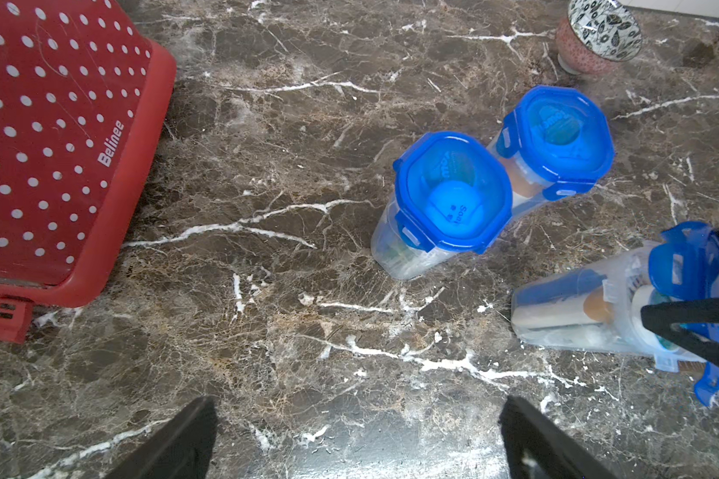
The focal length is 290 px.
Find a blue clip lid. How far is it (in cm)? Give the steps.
Location: (453, 188)
Edges: (452, 131), (452, 250)
Size in pixels = 250 - 131 = 119 px
True size ≈ 8.5 cm
Distance = focal length · true size / size in pixels = 290 · 8.5 / 119 = 20.7 cm
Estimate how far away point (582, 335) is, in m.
0.247
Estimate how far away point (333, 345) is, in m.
0.306
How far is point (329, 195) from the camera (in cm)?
34.8
